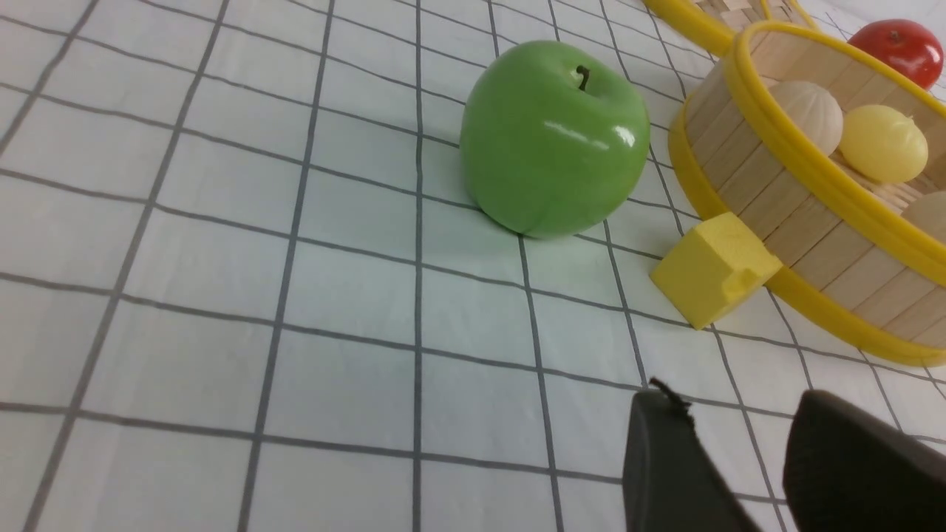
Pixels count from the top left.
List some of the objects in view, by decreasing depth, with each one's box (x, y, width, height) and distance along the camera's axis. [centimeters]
- red apple: [848, 19, 95, 70]; 51.6 cm
- yellow egg: [839, 105, 89, 78]; 40.3 cm
- round wooden basket: [669, 21, 277, 345]; 31.4 cm
- yellow block: [650, 212, 132, 118]; 28.0 cm
- green apple: [460, 41, 190, 197]; 24.3 cm

